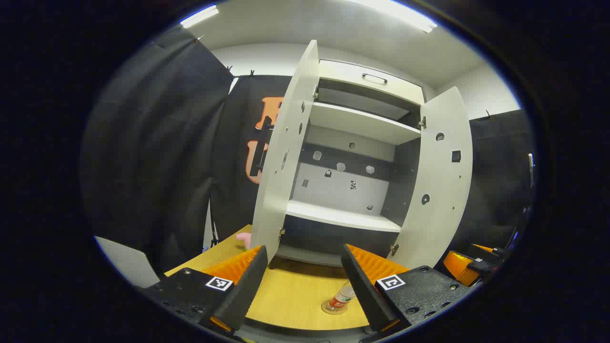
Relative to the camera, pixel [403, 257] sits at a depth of 36.5 cm.
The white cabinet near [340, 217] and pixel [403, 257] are 30.9 cm apart.
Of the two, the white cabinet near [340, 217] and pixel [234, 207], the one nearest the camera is the white cabinet near [340, 217].
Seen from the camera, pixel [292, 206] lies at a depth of 58.9 cm.
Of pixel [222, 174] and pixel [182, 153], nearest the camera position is pixel [182, 153].
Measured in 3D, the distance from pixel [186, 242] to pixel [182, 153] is 62.6 cm.
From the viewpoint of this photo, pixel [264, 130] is 92.6 cm away.
